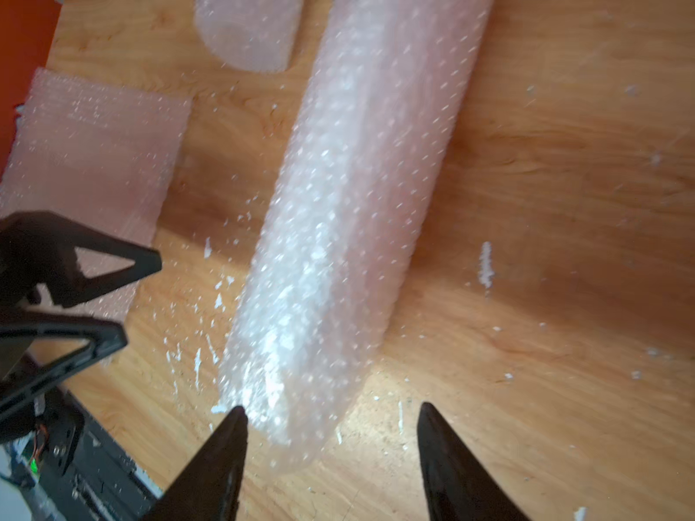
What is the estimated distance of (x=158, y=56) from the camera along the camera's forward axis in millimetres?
353

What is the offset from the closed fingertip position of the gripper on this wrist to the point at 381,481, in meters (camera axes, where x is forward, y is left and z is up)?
(0.117, -0.028, -0.098)

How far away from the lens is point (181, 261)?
305 millimetres

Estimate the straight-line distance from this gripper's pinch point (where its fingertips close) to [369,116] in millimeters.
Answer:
133

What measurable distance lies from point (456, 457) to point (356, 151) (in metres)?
0.13

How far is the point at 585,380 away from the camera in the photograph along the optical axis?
0.18 meters

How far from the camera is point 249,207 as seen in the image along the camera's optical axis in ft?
0.91

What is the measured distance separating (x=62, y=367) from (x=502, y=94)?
1.038ft

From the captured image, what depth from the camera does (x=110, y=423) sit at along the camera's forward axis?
323mm

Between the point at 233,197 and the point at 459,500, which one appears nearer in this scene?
the point at 459,500

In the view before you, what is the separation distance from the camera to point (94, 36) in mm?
417

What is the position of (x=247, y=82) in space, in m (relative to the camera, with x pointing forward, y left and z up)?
(0.294, 0.104, 0.173)

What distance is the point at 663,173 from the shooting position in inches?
6.83

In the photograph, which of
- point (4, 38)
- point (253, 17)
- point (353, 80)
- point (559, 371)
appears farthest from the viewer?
point (4, 38)

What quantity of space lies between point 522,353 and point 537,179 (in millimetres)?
104

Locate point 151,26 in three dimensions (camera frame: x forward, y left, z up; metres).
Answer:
(0.364, 0.257, 0.287)

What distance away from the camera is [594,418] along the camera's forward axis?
0.17 m

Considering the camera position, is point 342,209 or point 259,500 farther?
point 259,500

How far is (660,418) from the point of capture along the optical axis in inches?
6.52

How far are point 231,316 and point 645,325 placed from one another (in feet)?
0.97

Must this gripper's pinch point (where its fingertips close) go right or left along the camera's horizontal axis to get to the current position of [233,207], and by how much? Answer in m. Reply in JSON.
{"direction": "left", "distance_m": 0.110}

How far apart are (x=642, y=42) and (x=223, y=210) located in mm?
331

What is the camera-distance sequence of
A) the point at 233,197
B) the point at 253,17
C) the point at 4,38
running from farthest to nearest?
the point at 4,38 → the point at 233,197 → the point at 253,17

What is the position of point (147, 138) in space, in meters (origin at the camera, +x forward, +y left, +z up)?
(0.345, 0.247, 0.140)

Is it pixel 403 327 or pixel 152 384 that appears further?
pixel 152 384

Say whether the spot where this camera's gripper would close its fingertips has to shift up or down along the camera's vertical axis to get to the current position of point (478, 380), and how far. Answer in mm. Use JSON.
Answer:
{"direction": "down", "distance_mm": 24}
